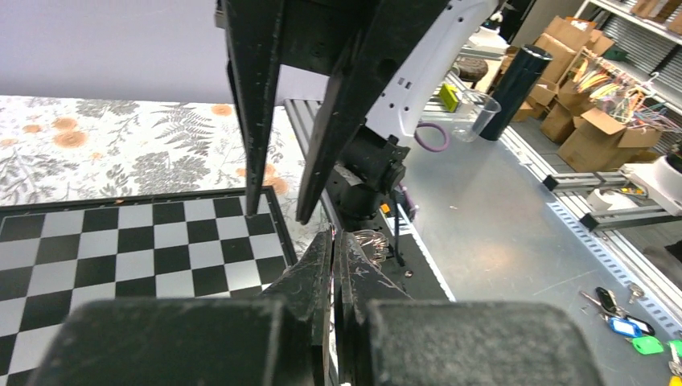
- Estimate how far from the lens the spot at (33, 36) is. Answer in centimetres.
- about 51.5 cm
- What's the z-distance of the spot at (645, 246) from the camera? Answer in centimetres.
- about 71.7 cm
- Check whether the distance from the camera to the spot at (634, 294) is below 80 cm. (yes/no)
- yes
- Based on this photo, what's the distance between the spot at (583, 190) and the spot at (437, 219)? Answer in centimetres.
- about 42.3 cm
